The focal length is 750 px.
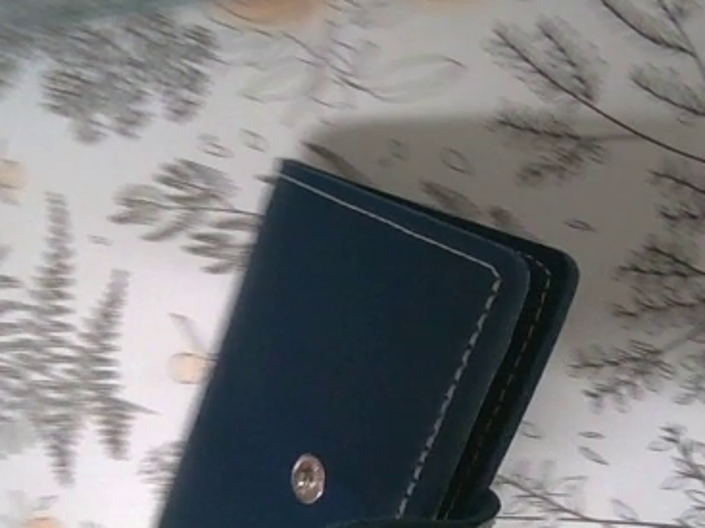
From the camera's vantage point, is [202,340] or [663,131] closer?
[663,131]

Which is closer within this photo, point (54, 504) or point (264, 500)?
point (264, 500)

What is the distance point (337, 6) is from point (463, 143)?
0.140 ft

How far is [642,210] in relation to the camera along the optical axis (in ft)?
0.518

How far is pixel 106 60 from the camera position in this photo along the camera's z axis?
0.190m

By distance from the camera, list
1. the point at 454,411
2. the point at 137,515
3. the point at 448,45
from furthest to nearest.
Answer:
the point at 137,515 > the point at 448,45 > the point at 454,411

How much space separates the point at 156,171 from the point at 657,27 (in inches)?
4.54

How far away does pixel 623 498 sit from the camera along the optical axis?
0.158 meters

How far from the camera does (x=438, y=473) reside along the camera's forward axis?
0.117 m

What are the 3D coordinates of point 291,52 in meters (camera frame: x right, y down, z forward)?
(-0.014, -0.048, 0.177)

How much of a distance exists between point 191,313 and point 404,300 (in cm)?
7.5

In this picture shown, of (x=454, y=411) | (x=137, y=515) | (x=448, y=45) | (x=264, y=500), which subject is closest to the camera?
(x=454, y=411)

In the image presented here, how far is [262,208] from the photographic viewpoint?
0.587 ft

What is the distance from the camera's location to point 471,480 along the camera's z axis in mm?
119

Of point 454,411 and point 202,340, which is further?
point 202,340

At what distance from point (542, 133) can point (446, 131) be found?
0.066 feet

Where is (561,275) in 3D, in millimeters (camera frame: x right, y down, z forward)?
(32, 2, 119)

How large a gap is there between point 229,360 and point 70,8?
0.335 feet

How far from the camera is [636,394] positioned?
158 mm

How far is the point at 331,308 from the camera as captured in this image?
0.140 meters

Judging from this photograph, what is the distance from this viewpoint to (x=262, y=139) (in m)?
0.179

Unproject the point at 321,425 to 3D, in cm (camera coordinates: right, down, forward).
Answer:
(-0.6, 3.0, 13.6)
